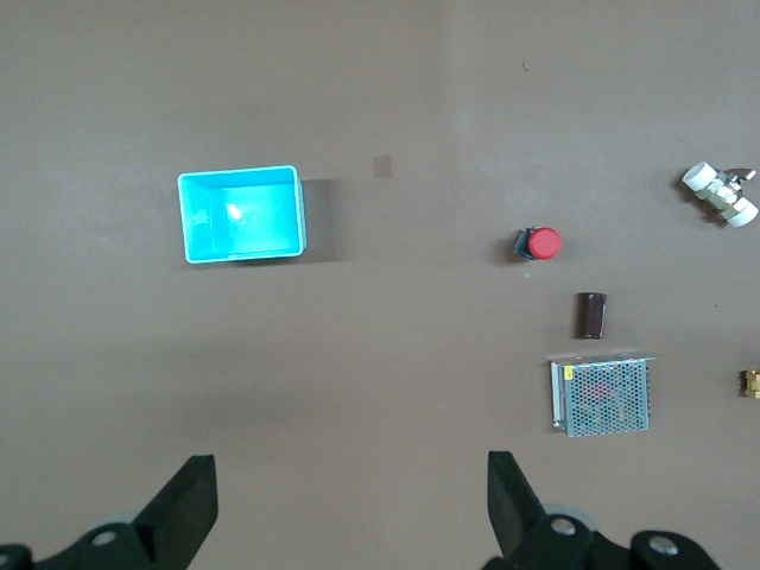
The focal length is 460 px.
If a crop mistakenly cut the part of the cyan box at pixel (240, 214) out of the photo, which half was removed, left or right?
left
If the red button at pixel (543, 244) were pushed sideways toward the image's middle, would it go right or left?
left
